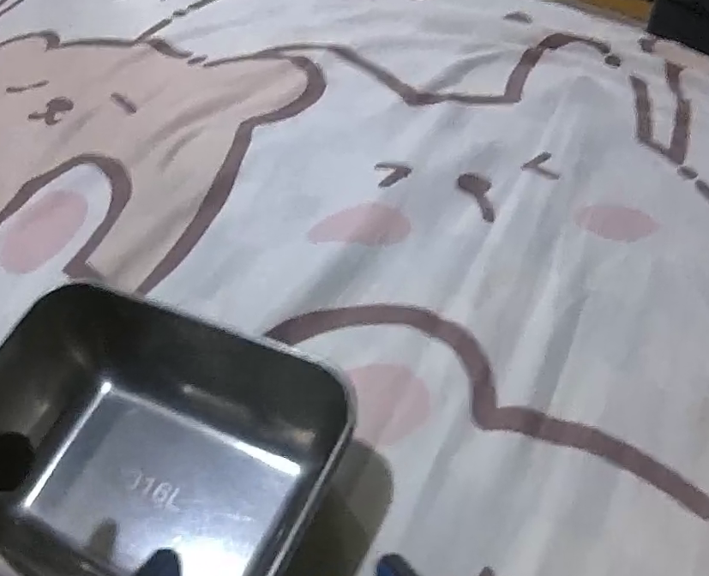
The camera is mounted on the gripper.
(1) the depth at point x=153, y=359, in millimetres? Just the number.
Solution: 242
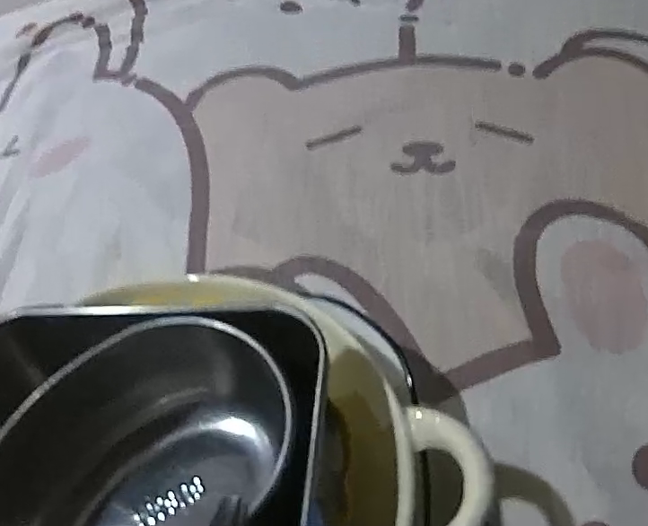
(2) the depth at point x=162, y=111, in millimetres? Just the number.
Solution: 449
